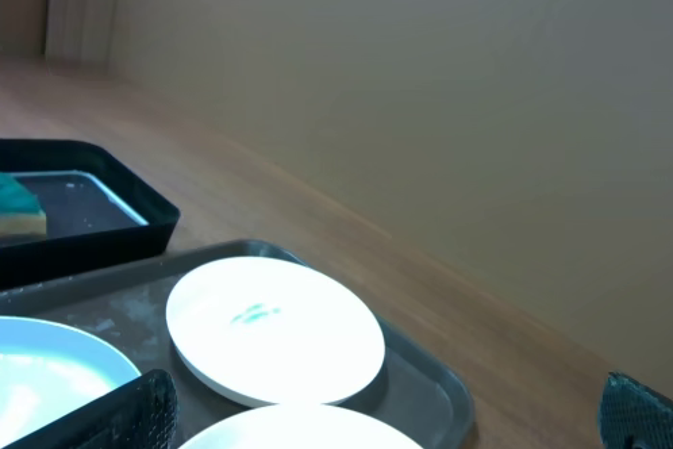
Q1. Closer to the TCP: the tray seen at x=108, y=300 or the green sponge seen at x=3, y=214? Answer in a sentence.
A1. Of the tray seen at x=108, y=300 and the green sponge seen at x=3, y=214, the one closer to the gripper's fingertips is the tray.

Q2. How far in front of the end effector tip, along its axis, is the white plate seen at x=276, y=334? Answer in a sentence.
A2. The along-axis distance from the fingertips to the white plate seen at x=276, y=334 works out to 23.4 cm.

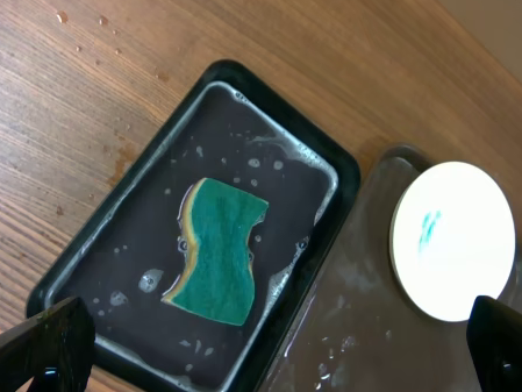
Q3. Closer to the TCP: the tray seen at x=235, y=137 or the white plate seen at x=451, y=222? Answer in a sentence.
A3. Of the tray seen at x=235, y=137 and the white plate seen at x=451, y=222, the one closer to the gripper's fingertips is the tray.

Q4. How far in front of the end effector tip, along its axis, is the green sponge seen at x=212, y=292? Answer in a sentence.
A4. The along-axis distance from the fingertips to the green sponge seen at x=212, y=292 works out to 19.4 cm.

